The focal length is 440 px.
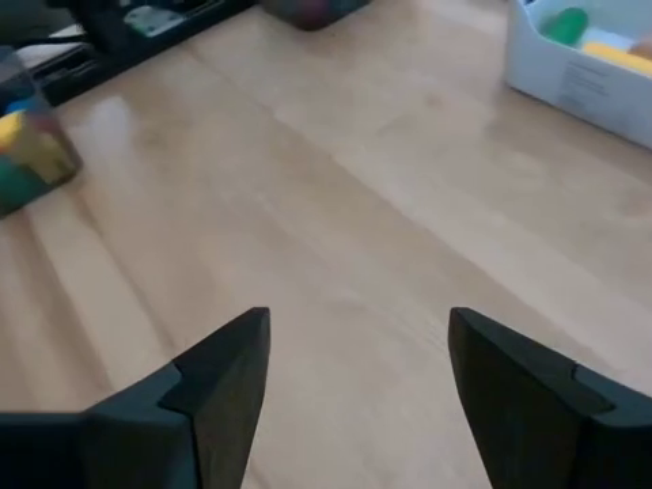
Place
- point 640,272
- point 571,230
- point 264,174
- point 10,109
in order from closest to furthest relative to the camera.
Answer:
point 640,272 < point 571,230 < point 264,174 < point 10,109

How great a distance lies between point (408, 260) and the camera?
12.24 inches

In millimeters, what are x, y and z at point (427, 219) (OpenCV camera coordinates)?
(75, -19, 330)

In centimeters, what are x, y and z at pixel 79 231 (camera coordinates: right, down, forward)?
(-21.3, -1.1, 37.4)

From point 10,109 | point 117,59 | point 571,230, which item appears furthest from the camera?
point 117,59

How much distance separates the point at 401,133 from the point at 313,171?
8.6 centimetres

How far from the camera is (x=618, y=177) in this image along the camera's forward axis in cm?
33.0

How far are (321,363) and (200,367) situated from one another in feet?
0.692

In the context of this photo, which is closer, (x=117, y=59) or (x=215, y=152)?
(x=215, y=152)

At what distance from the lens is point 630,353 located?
253 millimetres

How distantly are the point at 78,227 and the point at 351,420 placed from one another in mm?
286

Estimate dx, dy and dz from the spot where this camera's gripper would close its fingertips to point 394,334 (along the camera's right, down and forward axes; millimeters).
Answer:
(35, 38, 170)

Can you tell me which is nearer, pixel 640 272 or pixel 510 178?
pixel 640 272

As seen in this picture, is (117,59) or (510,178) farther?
(117,59)

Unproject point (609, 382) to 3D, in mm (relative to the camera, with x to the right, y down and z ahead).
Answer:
(44, 21, 69)

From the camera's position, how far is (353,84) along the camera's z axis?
0.443 m

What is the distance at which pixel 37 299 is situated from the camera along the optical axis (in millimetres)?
335

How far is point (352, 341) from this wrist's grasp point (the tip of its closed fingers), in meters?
0.177

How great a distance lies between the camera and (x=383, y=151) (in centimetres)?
38.1

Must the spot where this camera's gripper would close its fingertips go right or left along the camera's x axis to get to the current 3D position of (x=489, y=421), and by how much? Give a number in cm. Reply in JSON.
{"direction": "right", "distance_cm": 2.3}

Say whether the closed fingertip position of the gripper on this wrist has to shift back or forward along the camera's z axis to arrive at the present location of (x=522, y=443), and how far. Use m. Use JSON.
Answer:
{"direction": "back", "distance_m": 0.035}

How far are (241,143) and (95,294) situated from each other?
183 mm

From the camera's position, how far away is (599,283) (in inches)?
11.10

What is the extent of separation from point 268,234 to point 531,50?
26.3 cm

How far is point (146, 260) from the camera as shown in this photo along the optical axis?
34.4cm

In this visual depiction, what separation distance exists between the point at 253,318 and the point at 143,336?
24.1 cm

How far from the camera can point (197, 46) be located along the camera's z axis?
53.7cm
